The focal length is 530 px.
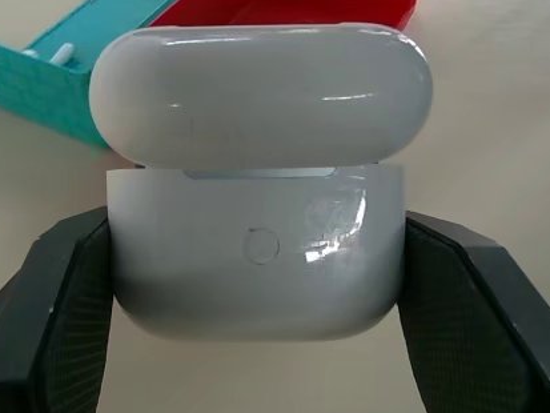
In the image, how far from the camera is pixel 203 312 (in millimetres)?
84

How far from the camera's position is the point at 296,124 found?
0.079 meters

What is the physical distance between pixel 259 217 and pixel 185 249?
0.013 meters

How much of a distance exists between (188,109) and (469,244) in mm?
46

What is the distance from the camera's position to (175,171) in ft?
0.274

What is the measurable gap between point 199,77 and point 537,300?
55 millimetres

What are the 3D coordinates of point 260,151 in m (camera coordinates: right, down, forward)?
(-0.002, -0.008, 0.080)

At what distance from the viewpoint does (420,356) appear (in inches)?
3.41

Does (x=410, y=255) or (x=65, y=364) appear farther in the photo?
(x=410, y=255)

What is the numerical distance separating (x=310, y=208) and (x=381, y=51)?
0.027 metres

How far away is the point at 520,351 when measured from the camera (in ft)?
0.210

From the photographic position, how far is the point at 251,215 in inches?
3.34

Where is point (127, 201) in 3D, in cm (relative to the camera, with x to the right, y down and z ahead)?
(-2.4, -0.1, 8.4)

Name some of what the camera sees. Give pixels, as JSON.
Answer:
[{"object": "earbud", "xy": [60, 55]}]

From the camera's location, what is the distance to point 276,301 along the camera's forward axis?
85 mm

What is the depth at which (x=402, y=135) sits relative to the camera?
0.272 ft
